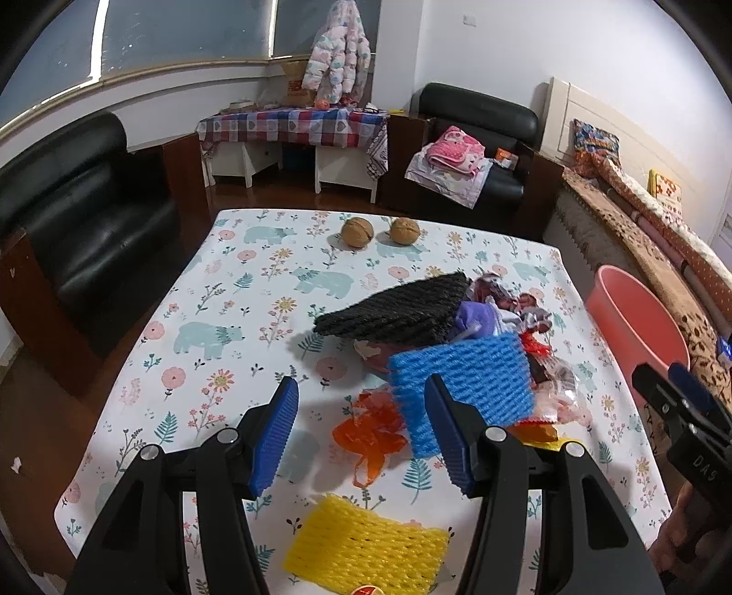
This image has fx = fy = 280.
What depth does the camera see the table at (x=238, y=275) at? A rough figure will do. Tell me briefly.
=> About 28 centimeters from the camera.
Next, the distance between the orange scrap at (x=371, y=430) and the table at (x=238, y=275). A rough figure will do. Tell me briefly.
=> That's roughly 22 centimeters.
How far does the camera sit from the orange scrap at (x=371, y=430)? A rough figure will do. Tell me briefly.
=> The camera is 14 centimeters from the orange scrap at (x=371, y=430).
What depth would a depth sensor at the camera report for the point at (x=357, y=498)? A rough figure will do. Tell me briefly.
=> Somewhere near 14 centimeters.
